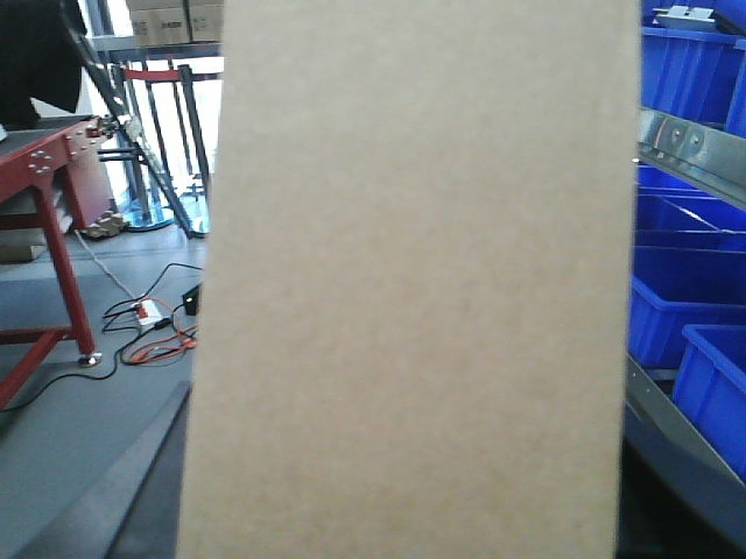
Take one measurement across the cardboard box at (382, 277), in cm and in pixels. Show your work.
Physical size ≈ 5.2 cm
Edge pixels: (206, 268), (627, 291)
Size in the image = √((627 - 206)² + (291 - 268)²) = 422 px
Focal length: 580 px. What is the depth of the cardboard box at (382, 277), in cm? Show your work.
Depth = focal length × physical size / size in the image = 580 × 5.2 / 422 = 7.1 cm
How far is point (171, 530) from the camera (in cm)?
7.4
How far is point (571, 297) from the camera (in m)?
0.071
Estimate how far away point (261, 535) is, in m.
0.071
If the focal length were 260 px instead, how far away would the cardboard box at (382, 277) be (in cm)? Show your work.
Depth = focal length × physical size / size in the image = 260 × 5.2 / 422 = 3.2 cm
